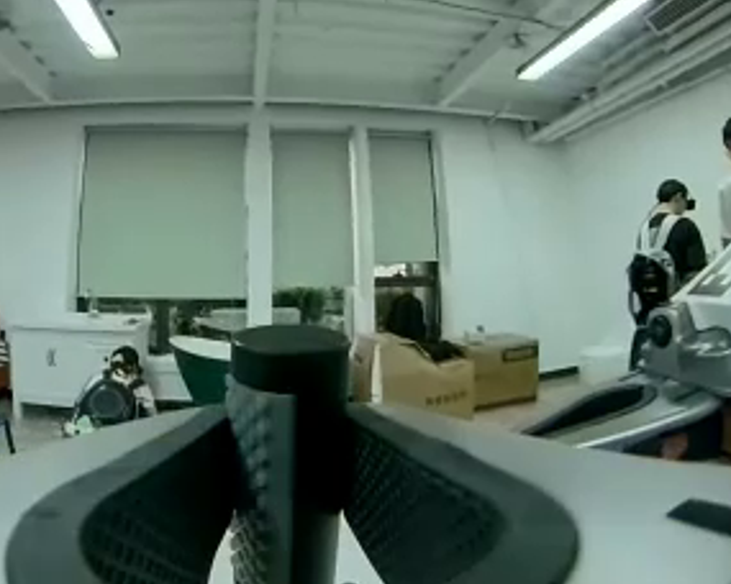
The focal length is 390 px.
Depth of point (x=555, y=24) from the viewer in m?
Answer: The camera is 2.36 metres from point (x=555, y=24).
Estimate the true distance between point (x=542, y=303) and point (x=178, y=195). Give it in m.
Answer: roughly 3.71 metres
Work out how far point (x=178, y=195) is from the camera's viewpoint. Give it in m.
Answer: Estimated at 3.03 metres.
Where along the depth axis is point (x=339, y=272), counting from the camera in m?
Answer: 3.55 metres from the camera.
Checking: how far is point (x=262, y=42) from point (x=555, y=24) in m?
Answer: Close to 2.12 metres.
Of the two, point (x=542, y=303) and point (x=8, y=167), which one is farther back?
Answer: That would be point (x=542, y=303).
Measure the straight-line distance from point (x=134, y=29) to point (x=8, y=167). Give it in m.
Answer: ~1.85 metres
